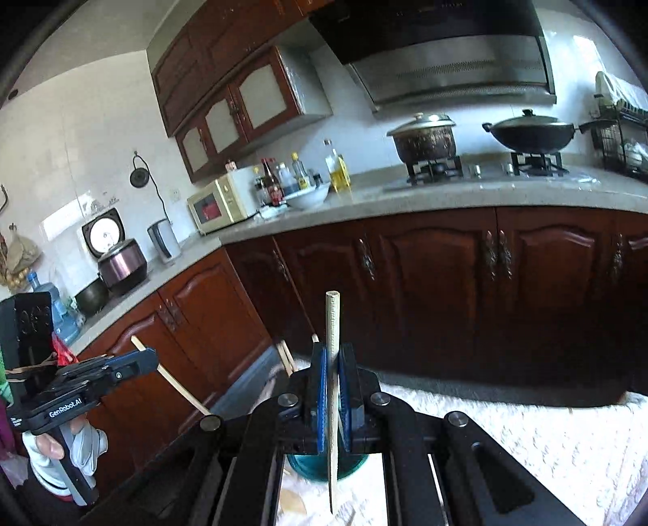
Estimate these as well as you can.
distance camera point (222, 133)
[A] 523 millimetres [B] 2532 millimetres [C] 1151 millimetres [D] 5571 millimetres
[C] 1151 millimetres
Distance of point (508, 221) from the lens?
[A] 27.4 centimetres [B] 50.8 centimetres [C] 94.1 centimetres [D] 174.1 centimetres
[B] 50.8 centimetres
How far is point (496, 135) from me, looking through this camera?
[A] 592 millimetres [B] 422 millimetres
[A] 592 millimetres
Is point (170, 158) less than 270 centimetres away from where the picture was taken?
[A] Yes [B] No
[A] Yes
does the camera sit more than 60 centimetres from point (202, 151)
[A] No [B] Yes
[B] Yes
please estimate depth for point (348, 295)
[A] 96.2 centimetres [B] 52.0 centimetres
[A] 96.2 centimetres
